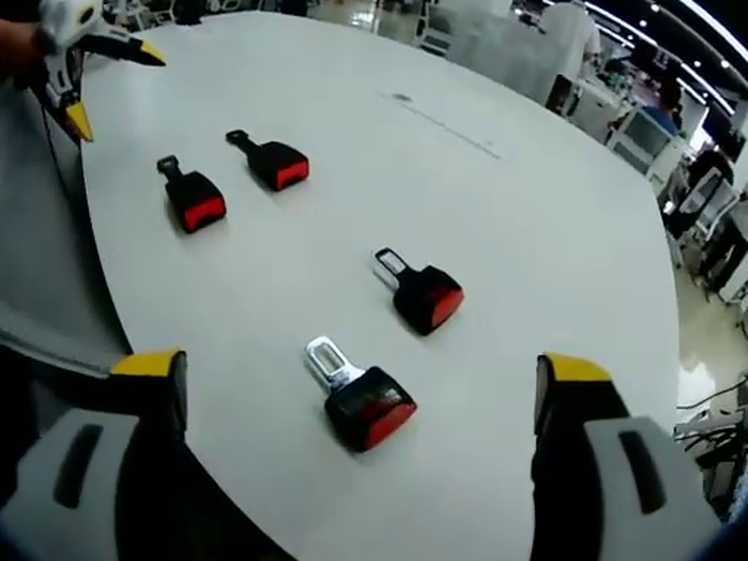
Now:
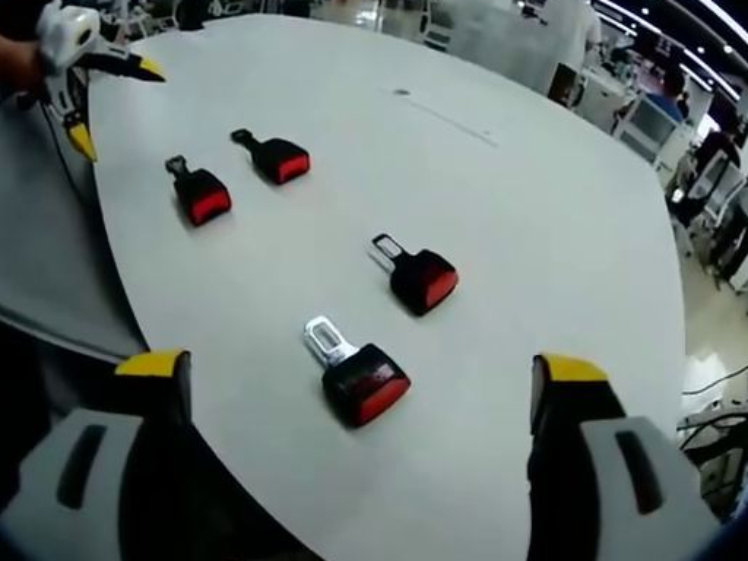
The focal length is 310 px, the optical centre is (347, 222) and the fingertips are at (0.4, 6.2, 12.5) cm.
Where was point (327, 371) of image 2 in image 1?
[331, 395]
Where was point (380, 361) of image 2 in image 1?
[386, 385]
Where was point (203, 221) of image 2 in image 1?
[196, 228]
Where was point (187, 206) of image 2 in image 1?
[179, 211]
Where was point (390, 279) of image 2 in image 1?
[394, 297]
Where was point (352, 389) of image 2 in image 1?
[357, 414]
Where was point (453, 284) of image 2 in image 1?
[458, 302]
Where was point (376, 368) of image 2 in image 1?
[382, 393]
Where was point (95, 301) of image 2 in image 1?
[81, 311]
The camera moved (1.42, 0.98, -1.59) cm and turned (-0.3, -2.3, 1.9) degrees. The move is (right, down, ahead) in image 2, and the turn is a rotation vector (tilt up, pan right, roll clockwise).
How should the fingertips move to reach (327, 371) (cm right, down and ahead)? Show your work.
In image 1: (331, 395)
Lens distortion: too large to triangulate
Depth by eye: about 19.2 cm
Right of the camera: about -1.3 cm
Down from the camera: about 10.1 cm
Offset = (right, down, depth) - fingertips = (-1.3, 10.1, 19.2) - (0.4, 6.2, 12.5) = (-1.7, 3.9, 6.7) cm
Between the fingers? no
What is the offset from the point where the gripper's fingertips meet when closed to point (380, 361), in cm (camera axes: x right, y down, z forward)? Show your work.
In image 1: (386, 385)
Lens distortion: too large to triangulate
Depth by eye: about 19.4 cm
Right of the camera: about 2.3 cm
Down from the camera: about 9.4 cm
Offset = (right, down, depth) - fingertips = (2.3, 9.4, 19.4) - (0.4, 6.2, 12.5) = (1.9, 3.2, 6.9) cm
Between the fingers? no
